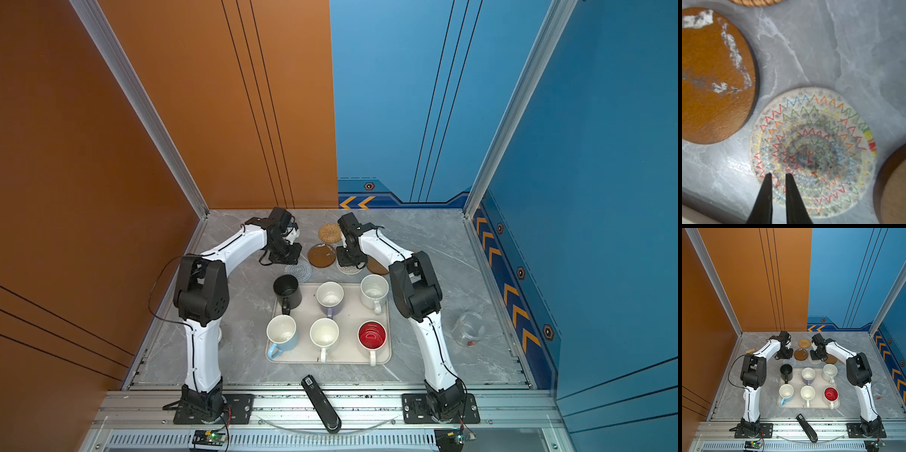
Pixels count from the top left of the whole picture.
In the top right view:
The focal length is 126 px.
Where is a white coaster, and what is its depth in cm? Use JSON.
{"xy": [819, 136], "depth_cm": 10.2}
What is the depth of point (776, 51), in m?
0.106
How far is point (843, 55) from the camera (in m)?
0.097
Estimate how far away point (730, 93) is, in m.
0.105
